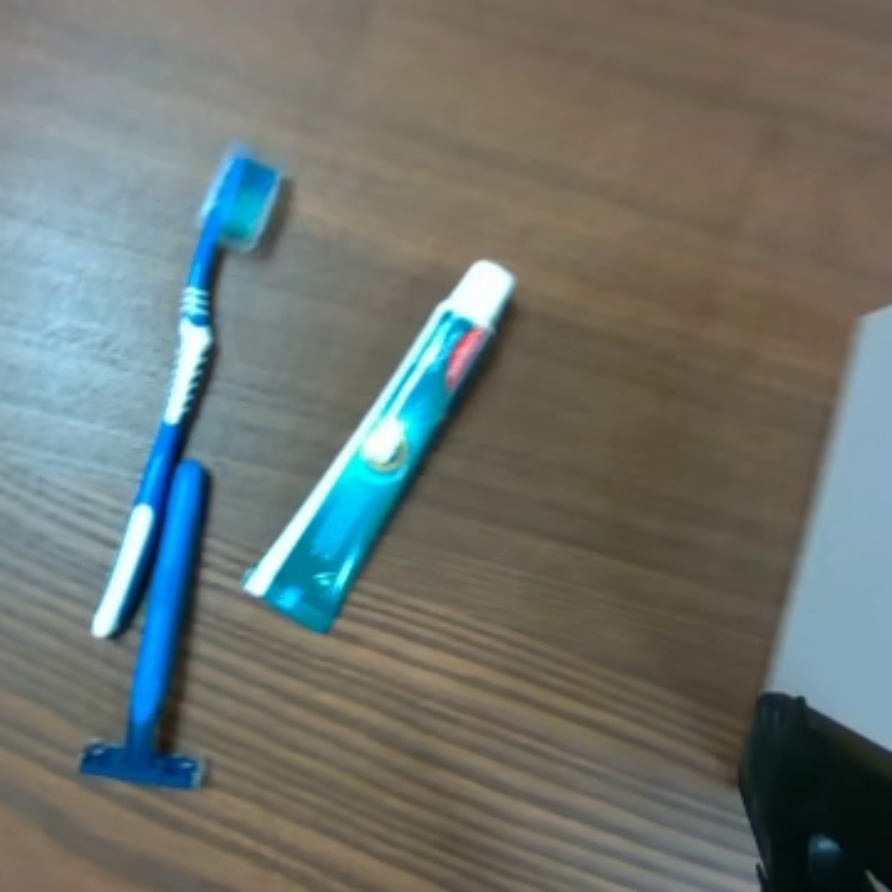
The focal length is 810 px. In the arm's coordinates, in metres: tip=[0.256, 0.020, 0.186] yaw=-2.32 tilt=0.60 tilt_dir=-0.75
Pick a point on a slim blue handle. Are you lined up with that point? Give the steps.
Slim blue handle: pixel (187, 506)
Where the gripper would land, going straight down: (357, 619)
Offset right in the image: about -0.060 m
Offset up in the image: about 0.040 m
Image right, in the arm's axes = (cos(yaw), sin(yaw)) = (cos(-2.32), sin(-2.32)) = (-0.681, -0.732)
Image up, in the arm's axes = (-sin(yaw), cos(yaw)) = (0.732, -0.681)
Move = offset right * image right + offset up * image up = -0.060 * (-0.681, -0.732) + 0.040 * (0.732, -0.681) = (0.070, 0.017) m
Goal = tip + move = (0.256, 0.020) + (0.070, 0.017) = (0.326, 0.037) m
Distance to move = sqrt(0.070^2 + 0.017^2) = 0.072 m
Lined up (within 0.02 m)? 0.072 >= 0.02, so no
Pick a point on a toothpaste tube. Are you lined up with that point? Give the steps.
Toothpaste tube: pixel (301, 578)
Where the gripper would land, going straight down: (357, 619)
Offset right in the image: about -0.020 m
Offset up in the image: about 0.014 m
Image right, in the arm's axes = (cos(yaw), sin(yaw)) = (cos(-2.32), sin(-2.32)) = (-0.681, -0.732)
Image up, in the arm's axes = (-sin(yaw), cos(yaw)) = (0.732, -0.681)
Move = offset right * image right + offset up * image up = -0.020 * (-0.681, -0.732) + 0.014 * (0.732, -0.681) = (0.024, 0.005) m
Goal = tip + move = (0.256, 0.020) + (0.024, 0.005) = (0.280, 0.025) m
Distance to move = sqrt(0.024^2 + 0.005^2) = 0.025 m
Lined up (within 0.02 m)? 0.025 >= 0.02, so no
